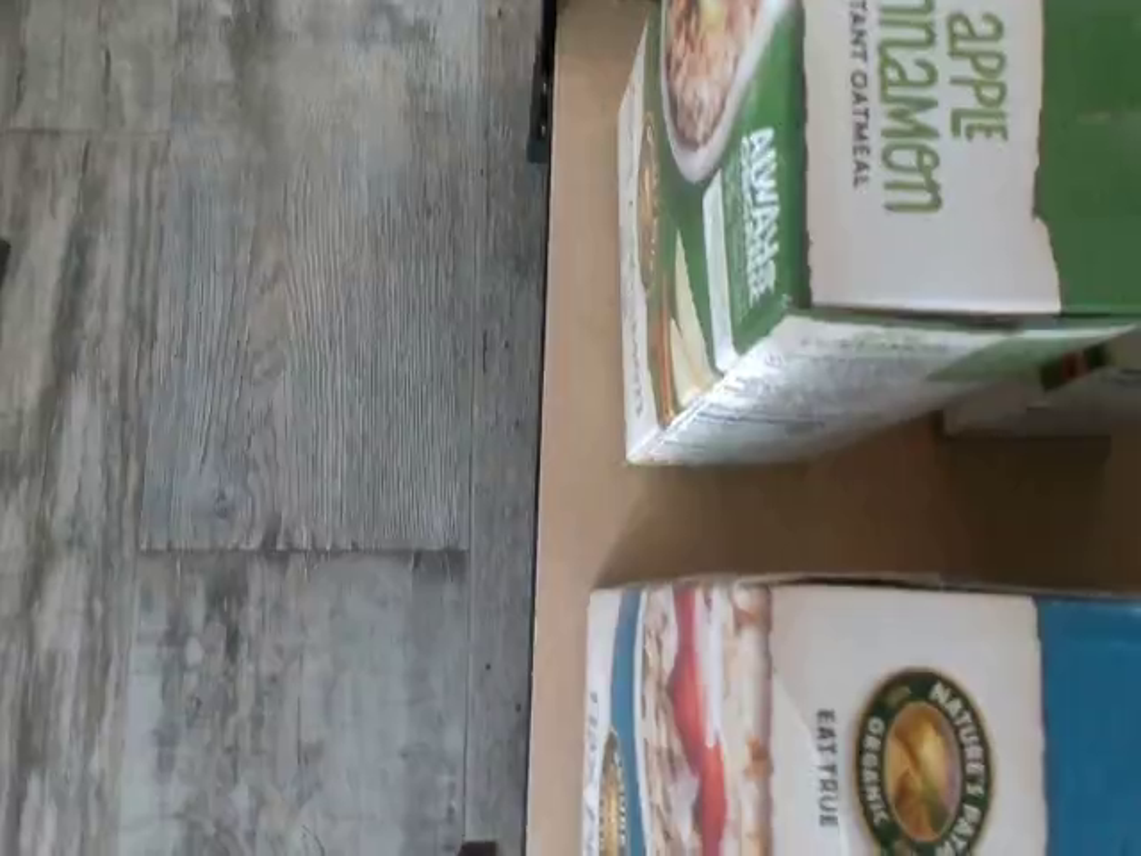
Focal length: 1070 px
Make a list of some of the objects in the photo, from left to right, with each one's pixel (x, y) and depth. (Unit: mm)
1. blue oatmeal box: [740, 716]; 164 mm
2. green oatmeal box: [842, 220]; 173 mm
3. green oatmeal box: [1095, 391]; 300 mm

